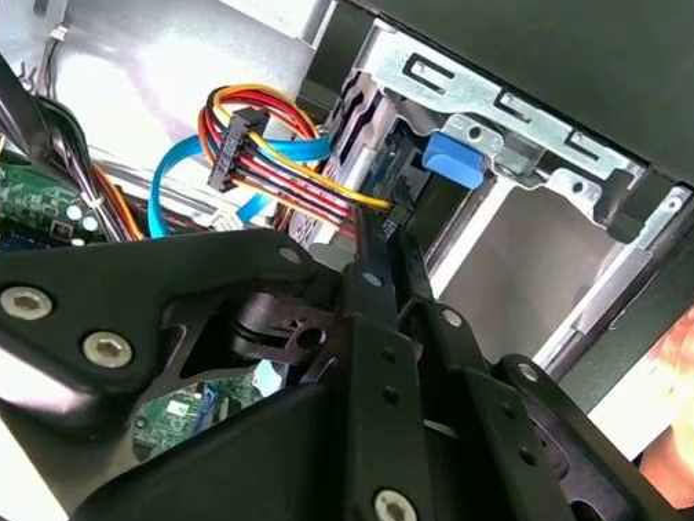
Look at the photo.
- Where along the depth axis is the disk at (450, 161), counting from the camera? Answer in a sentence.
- The disk at (450, 161) has a depth from the camera of 6 inches.
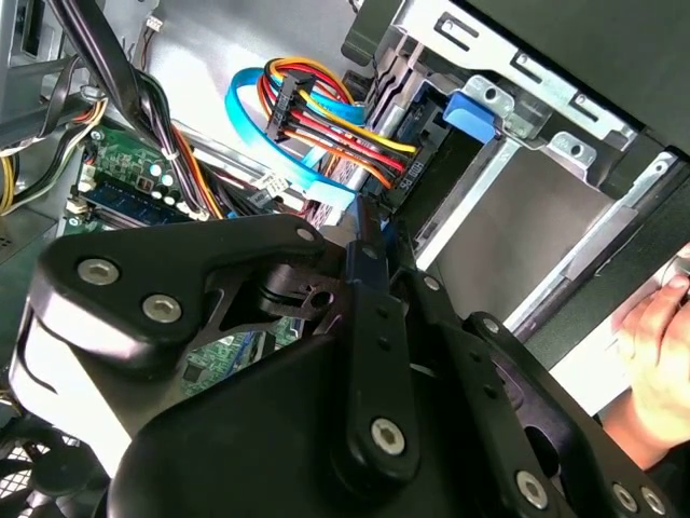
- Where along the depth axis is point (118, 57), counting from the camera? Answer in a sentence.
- Point (118, 57) has a depth from the camera of 6 inches.
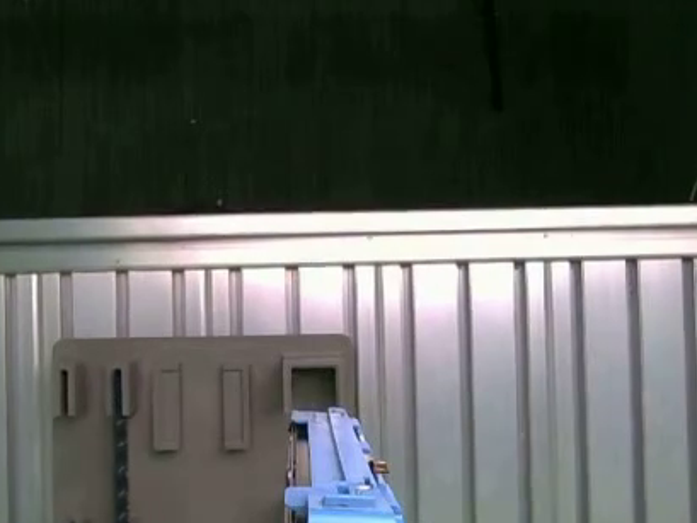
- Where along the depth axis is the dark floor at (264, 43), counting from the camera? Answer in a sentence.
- The dark floor at (264, 43) has a depth from the camera of 52 inches.
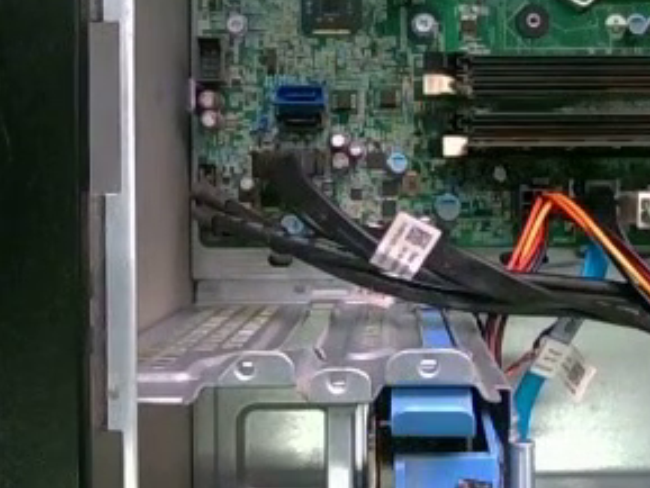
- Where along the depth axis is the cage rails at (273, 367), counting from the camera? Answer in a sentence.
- The cage rails at (273, 367) has a depth from the camera of 7 inches.
